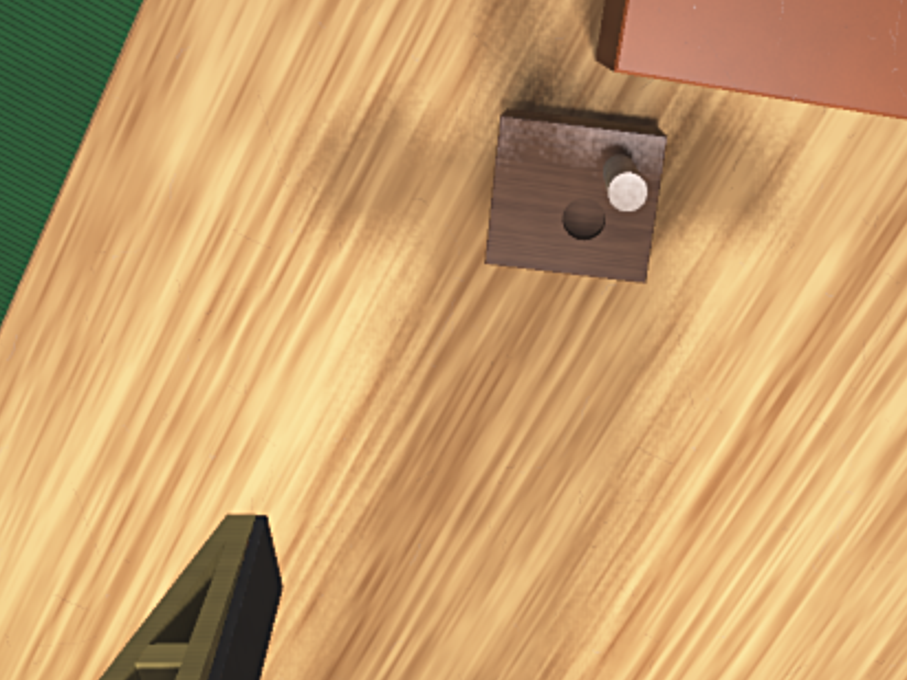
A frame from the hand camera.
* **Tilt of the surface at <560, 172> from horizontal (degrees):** 0 degrees
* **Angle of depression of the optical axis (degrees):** 72 degrees
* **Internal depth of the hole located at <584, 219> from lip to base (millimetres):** 7 mm
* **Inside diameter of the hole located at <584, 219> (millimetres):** 17 mm
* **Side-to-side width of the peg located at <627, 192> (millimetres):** 13 mm
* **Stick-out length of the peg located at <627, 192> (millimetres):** 57 mm
